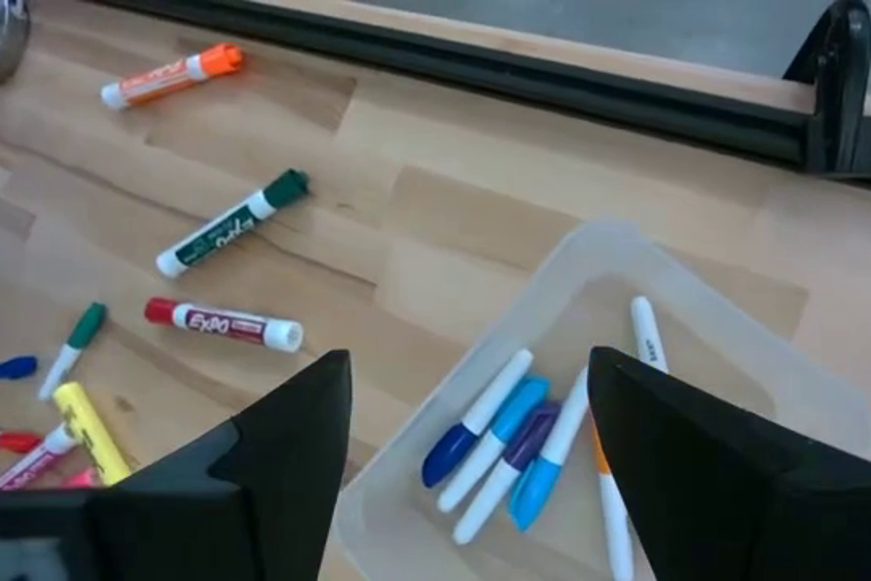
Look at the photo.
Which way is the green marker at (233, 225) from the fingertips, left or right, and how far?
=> left: 0.138 m
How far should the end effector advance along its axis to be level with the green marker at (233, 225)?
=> 0.236 m
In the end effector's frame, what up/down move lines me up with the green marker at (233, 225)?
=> down: 0.025 m
